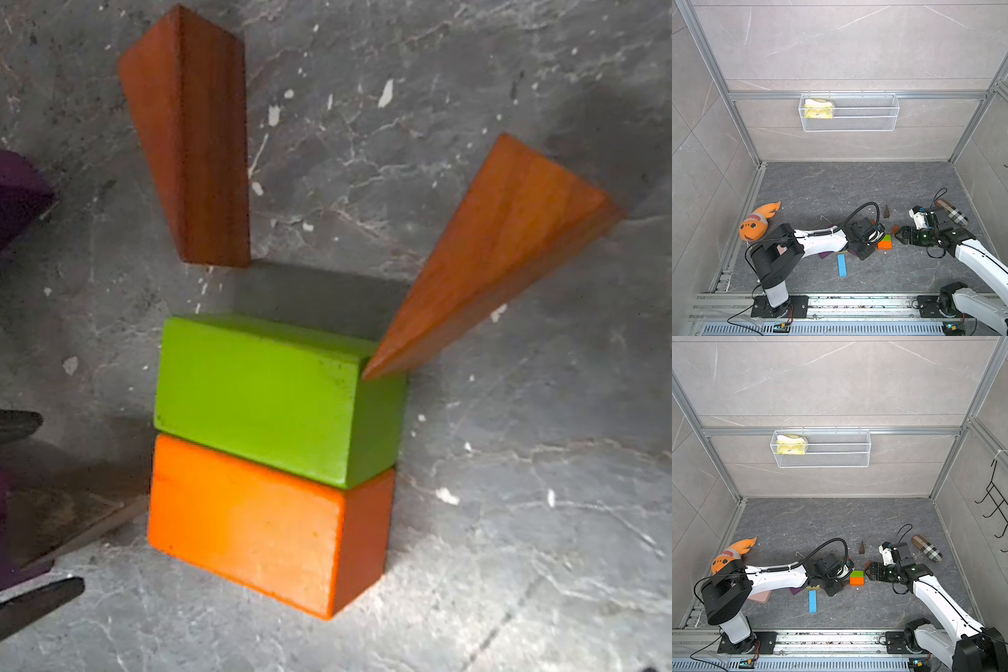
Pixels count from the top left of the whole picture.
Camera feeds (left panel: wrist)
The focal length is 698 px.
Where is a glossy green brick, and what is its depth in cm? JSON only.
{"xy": [267, 395], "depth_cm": 17.2}
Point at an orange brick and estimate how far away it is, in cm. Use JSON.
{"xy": [257, 519], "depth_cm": 17.4}
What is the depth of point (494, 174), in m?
0.14
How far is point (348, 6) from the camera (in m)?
0.20
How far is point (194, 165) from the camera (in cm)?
18.9
